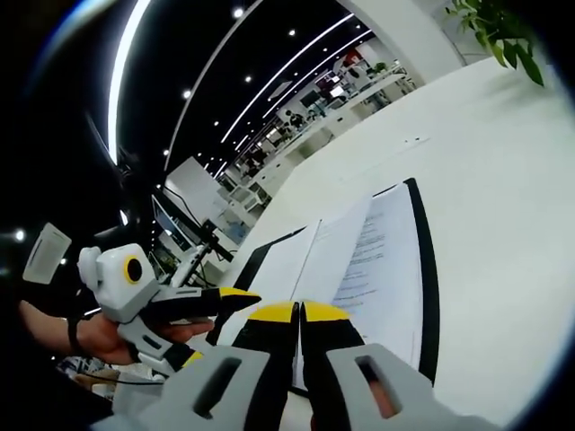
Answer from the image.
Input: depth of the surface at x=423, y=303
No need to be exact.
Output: About 13 cm.
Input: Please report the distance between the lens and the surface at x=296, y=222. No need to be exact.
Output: About 50 cm.
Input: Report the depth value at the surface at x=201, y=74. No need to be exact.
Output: About 200 cm.
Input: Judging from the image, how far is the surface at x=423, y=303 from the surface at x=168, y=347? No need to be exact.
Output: About 22 cm.
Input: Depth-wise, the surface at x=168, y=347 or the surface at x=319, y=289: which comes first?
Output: The surface at x=168, y=347.
